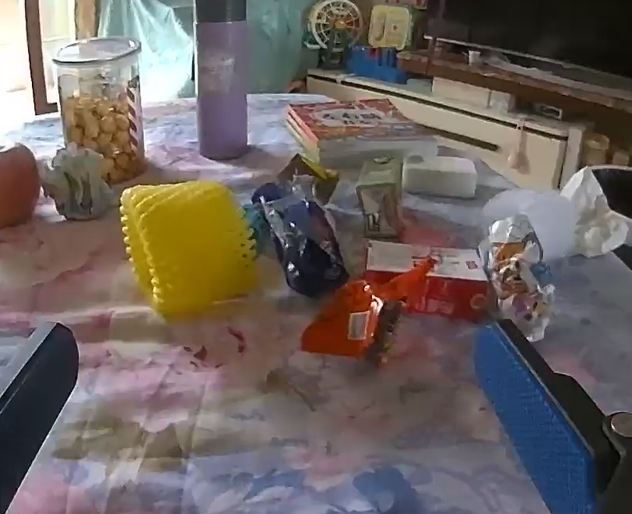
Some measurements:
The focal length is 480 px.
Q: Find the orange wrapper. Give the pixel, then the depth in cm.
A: <353, 320>, 27.9cm
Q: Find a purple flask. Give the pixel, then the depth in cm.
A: <221, 73>, 50.4cm
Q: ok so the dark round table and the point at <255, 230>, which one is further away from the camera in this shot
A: no dark round table in view
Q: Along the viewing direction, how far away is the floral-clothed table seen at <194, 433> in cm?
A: ~23.4cm
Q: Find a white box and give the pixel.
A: <439, 174>
